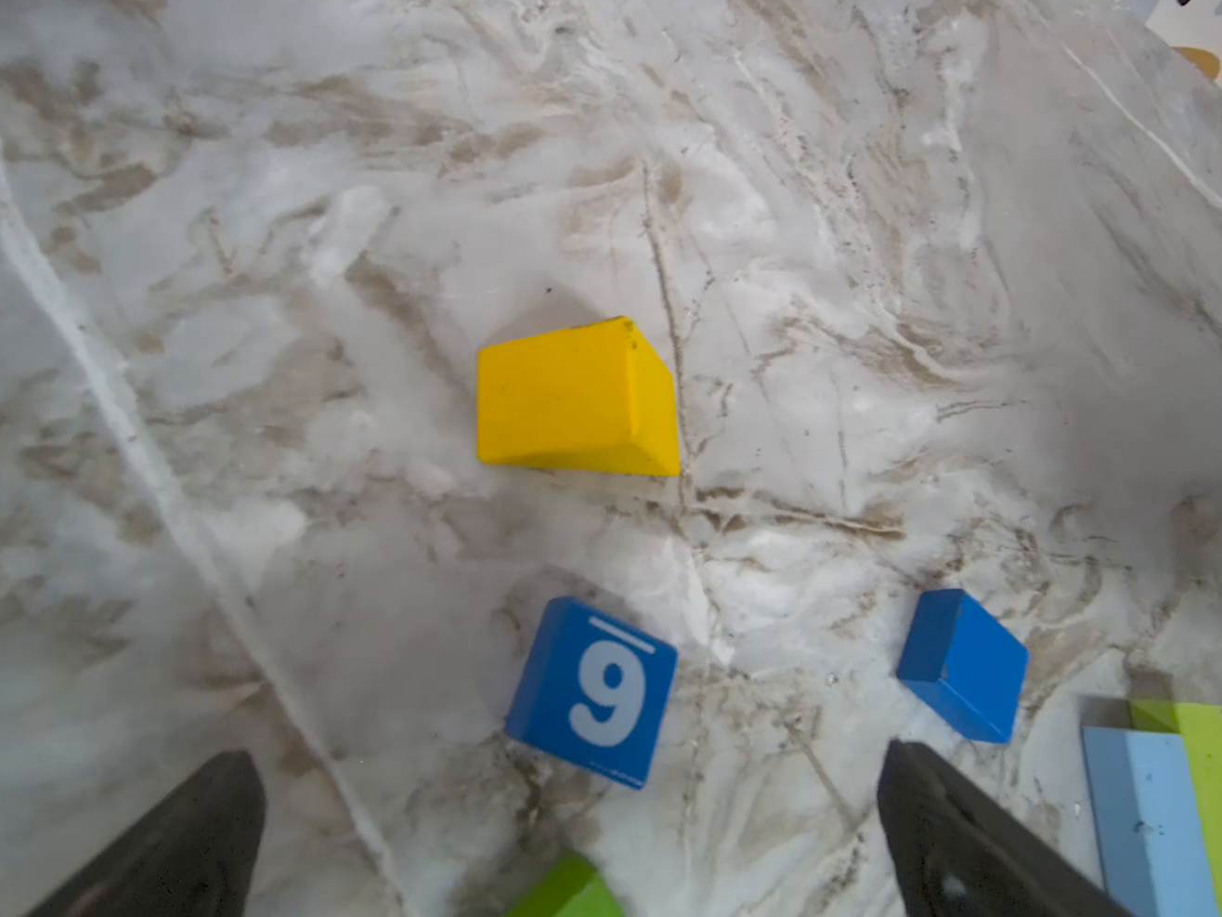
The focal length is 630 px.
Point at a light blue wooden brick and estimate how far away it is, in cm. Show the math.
Location: (1140, 781)
Edge pixels: (1101, 854), (1203, 834)
Apparent size = sqrt((1203 - 1101)**2 + (854 - 834)**2) = 104 px
True size ~ 3.3 cm
Depth = focal length * true size / apparent size = 630 * 3.3 / 104 = 20.0 cm
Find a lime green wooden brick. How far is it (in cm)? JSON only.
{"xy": [1202, 723], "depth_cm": 21.5}
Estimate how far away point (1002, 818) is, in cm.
7.5
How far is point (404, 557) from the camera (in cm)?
14.4
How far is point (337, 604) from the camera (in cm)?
13.6
